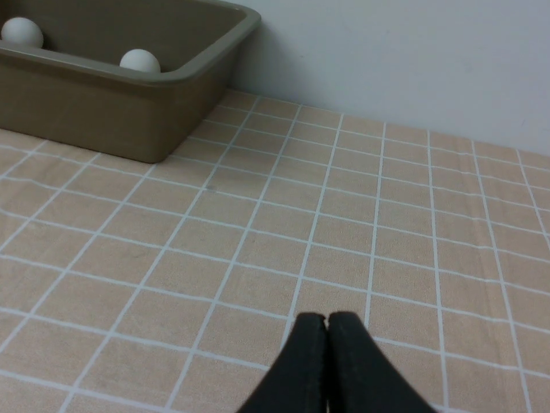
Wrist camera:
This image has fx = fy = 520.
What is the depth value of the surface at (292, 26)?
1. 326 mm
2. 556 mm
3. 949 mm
2
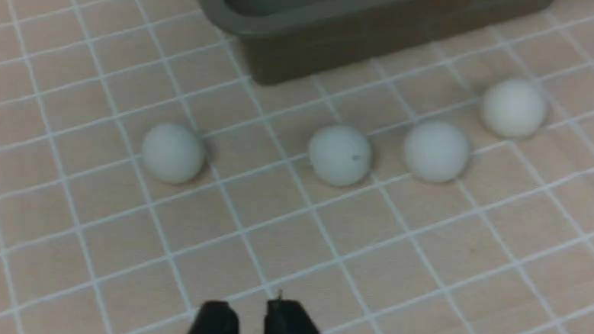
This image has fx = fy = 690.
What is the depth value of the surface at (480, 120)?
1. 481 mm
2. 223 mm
1
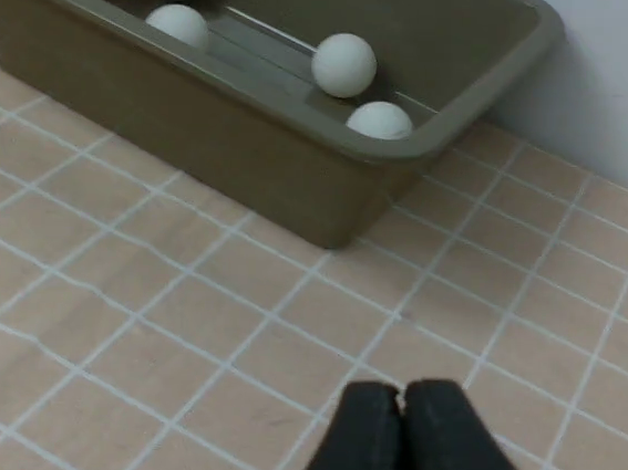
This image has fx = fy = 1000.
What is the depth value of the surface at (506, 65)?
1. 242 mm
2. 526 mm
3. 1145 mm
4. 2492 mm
2
